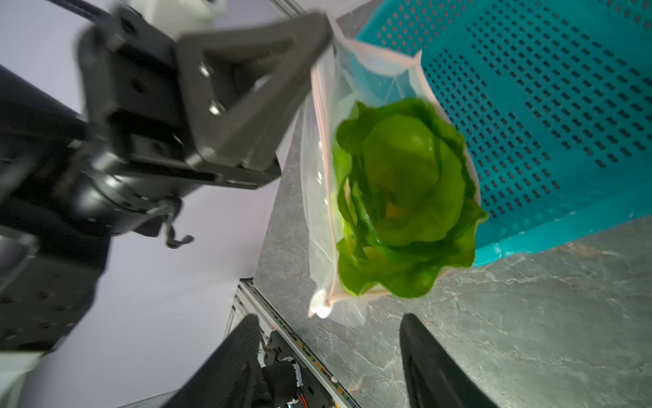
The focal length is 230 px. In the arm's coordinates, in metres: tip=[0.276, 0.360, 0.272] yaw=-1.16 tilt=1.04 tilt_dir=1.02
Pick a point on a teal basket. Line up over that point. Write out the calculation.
Teal basket: at (537, 71)
Spot straight below the gripper: (483, 299)
Error right in the image ~ 0.103 m
Error up in the image ~ 0.243 m
Image right, in the arm's axes = (cos(yaw), sin(yaw)) = (cos(-1.16), sin(-1.16)) = (0.399, -0.917)
Image up, in the arm's axes = (-sin(yaw), cos(yaw)) = (0.917, 0.399)
Move = error right * image right + error up * image up = 0.103 * (0.399, -0.917) + 0.243 * (0.917, 0.399) = (0.264, 0.003) m
Target = tip + move = (0.276, 0.360) + (0.264, 0.003) = (0.540, 0.363) m
Distance to move = sqrt(0.264**2 + 0.003**2) = 0.264 m
Lined up to begin with (within 0.02 m)? 0.264 >= 0.02, so no
